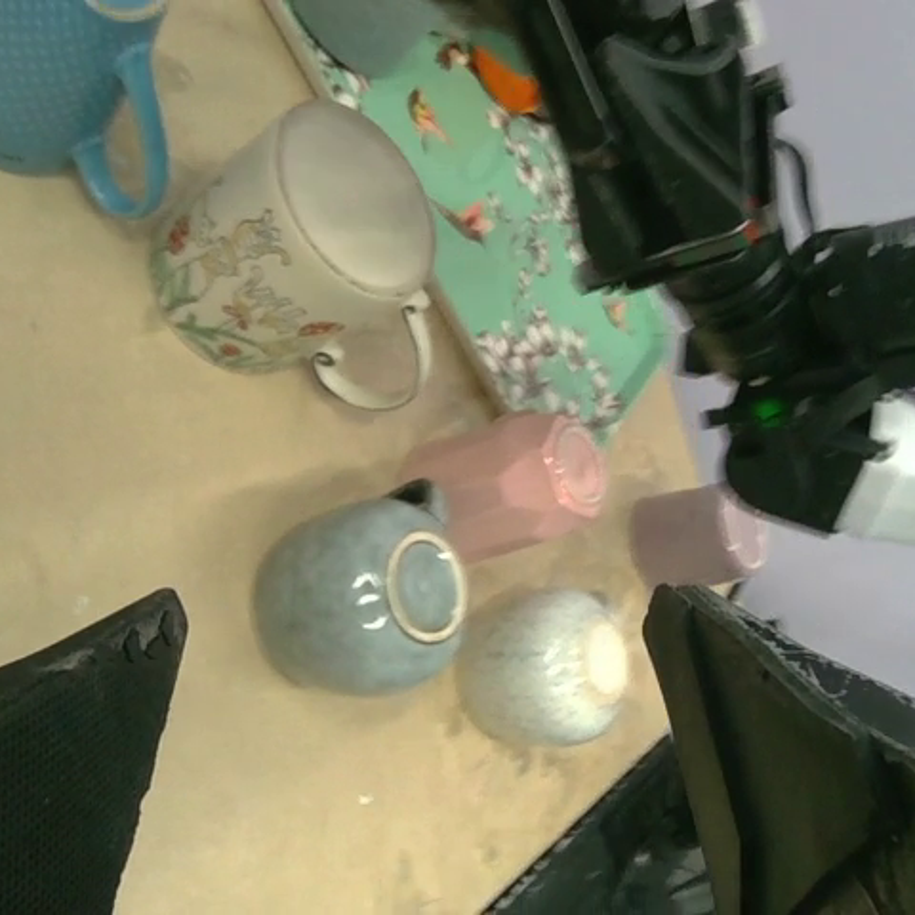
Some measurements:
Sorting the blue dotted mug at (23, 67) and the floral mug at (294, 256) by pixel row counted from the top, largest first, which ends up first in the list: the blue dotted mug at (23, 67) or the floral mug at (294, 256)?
The floral mug.
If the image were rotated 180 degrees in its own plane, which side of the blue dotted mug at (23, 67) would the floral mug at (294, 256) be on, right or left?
Left.
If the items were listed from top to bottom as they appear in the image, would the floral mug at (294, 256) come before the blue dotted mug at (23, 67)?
No.
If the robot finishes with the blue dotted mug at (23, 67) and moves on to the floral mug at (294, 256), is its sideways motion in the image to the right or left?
Right.
